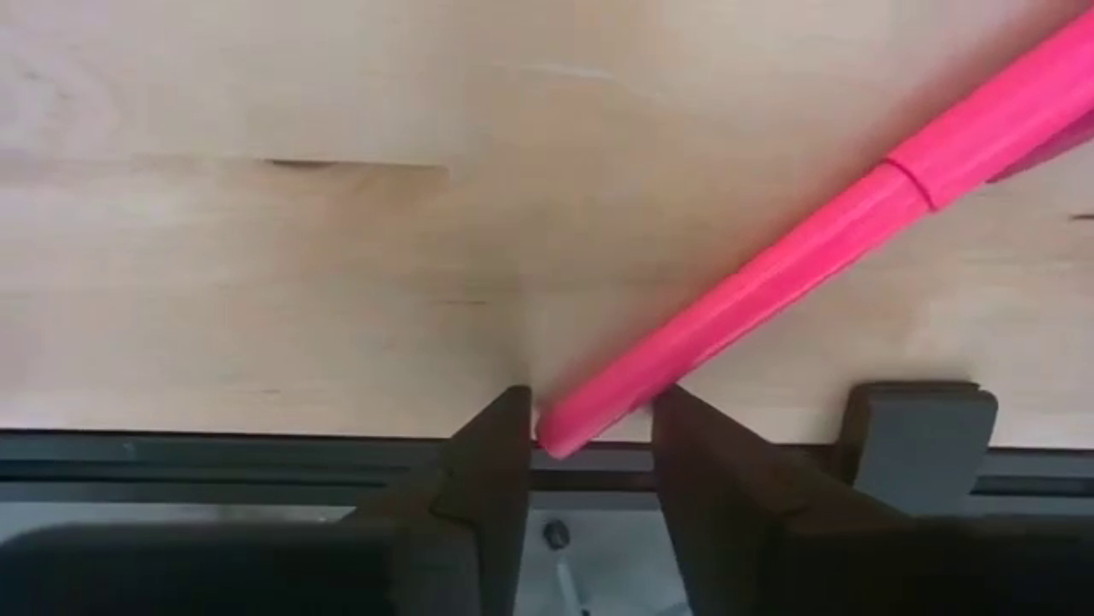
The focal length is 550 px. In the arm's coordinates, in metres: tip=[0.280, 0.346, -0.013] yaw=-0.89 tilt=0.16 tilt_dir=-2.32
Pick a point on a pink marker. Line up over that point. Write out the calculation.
Pink marker: pixel (804, 257)
Going straight down, the gripper lands at: (595, 406)
Gap right in the picture ≈ 0.030 m
Gap up in the picture ≈ 0.035 m
Picture right, in the arm's axes = (cos(yaw), sin(yaw)) = (cos(-0.89), sin(-0.89)) = (0.629, -0.777)
Picture up, in the arm's axes = (-sin(yaw), cos(yaw)) = (0.777, 0.629)
Move = gap right × picture right + gap up × picture up = 0.030 × (0.629, -0.777) + 0.035 × (0.777, 0.629) = (0.046, -0.001) m
New position = tip + move = (0.280, 0.346) + (0.046, -0.001) = (0.326, 0.345) m
Distance to move = √(0.046² + (-0.001)²) = 0.046 m
Lined up before moving (within 0.02 m)? 0.046 ≥ 0.02, so no
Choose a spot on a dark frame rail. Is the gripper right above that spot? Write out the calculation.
Dark frame rail: pixel (257, 454)
Going straight down, the gripper lands at: (595, 406)
Gap right in the picture ≈ -0.067 m
Gap up in the picture ≈ -0.008 m
Picture right, in the arm's axes = (cos(yaw), sin(yaw)) = (cos(-0.89), sin(-0.89)) = (0.629, -0.777)
Picture up, in the arm's axes = (-sin(yaw), cos(yaw)) = (0.777, 0.629)
Move = gap right × picture right + gap up × picture up = -0.067 × (0.629, -0.777) + (-0.008) × (0.777, 0.629) = (-0.048, 0.047) m
New position = tip + move = (0.280, 0.346) + (-0.048, 0.047) = (0.232, 0.393) m
Distance to move = √((-0.048)² + 0.047²) = 0.067 m
Lined up (within 0.02 m)? 0.067 ≥ 0.02, so no
